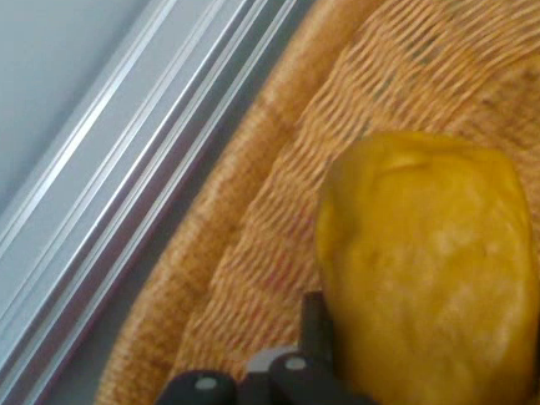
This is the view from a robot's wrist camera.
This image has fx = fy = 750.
[INFO] the surface at (129, 183) depth (from camera): 14.0 inches.
[INFO] pixel of the smooth yellow pepper: (432, 274)
[INFO] viewer distance to the surface at (85, 140): 14.5 inches.
